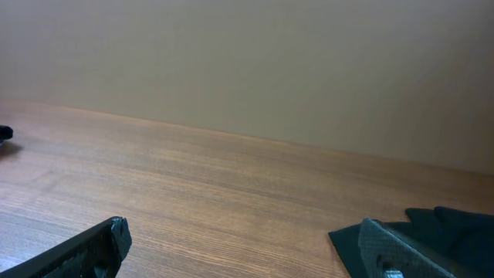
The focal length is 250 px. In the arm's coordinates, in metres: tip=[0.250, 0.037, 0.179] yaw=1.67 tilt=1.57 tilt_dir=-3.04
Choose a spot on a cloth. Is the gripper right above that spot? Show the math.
Cloth: pixel (453, 231)
Where the gripper would land: below the picture
Error right in the picture ≈ 0.322 m
Error up in the picture ≈ 0.203 m
Picture right, in the arm's axes = (cos(yaw), sin(yaw)) = (cos(1.67), sin(1.67)) = (-0.099, 0.995)
Picture up, in the arm's axes = (-sin(yaw), cos(yaw)) = (-0.995, -0.099)
Move = error right * picture right + error up * picture up = 0.322 * (-0.099, 0.995) + 0.203 * (-0.995, -0.099) = (-0.234, 0.300) m
Target = tip + move = (0.250, 0.037) + (-0.234, 0.300) = (0.016, 0.337) m
Length of the move = sqrt((-0.234)^2 + 0.300^2) = 0.380 m
Lined up (within 0.02 m)? 0.380 >= 0.02, so no
